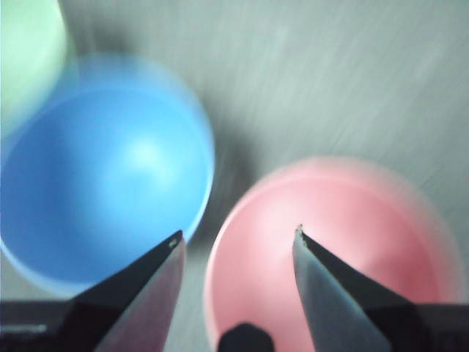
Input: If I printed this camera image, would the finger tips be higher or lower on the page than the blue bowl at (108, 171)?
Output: lower
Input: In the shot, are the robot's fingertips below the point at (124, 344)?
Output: no
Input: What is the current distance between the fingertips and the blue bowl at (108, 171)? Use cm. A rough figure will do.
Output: 18
